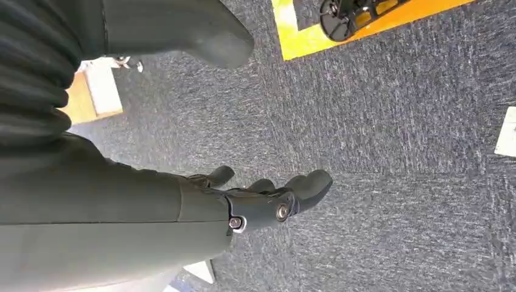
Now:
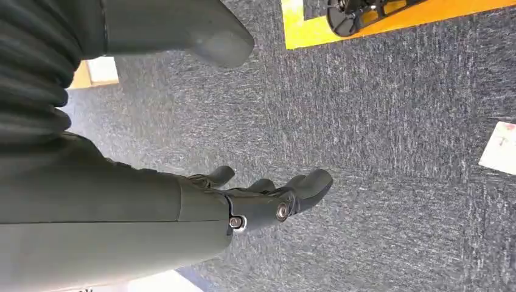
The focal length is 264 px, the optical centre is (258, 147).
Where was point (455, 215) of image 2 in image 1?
[478, 209]
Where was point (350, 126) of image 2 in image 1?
[356, 129]
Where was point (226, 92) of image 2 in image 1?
[228, 110]
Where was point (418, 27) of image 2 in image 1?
[412, 23]
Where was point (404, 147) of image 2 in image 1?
[414, 144]
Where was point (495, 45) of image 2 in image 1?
[493, 31]
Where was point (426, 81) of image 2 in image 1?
[427, 75]
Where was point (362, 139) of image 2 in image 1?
[369, 141]
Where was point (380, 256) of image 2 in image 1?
[404, 261]
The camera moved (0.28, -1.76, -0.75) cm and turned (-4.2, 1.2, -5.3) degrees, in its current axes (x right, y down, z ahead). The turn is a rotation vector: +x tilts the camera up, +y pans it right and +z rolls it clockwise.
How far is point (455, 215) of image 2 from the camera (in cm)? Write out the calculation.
Match in image 1: (478, 209)
Lens distortion: small
With the camera's turn undone = (478, 209) rotated by (4.2, -1.2, 5.3) degrees = (460, 207)
Shift in y = 207 − 215 = -8 px, too small to triangulate
Depth ≈ 53.6 cm
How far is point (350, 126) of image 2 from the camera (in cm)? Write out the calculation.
Match in image 1: (356, 129)
Lens distortion: small
With the camera's turn undone = (356, 129) rotated by (4.2, -1.2, 5.3) degrees = (353, 119)
Shift in y = 119 − 126 = -7 px, too small to triangulate
Depth ≈ 63.2 cm
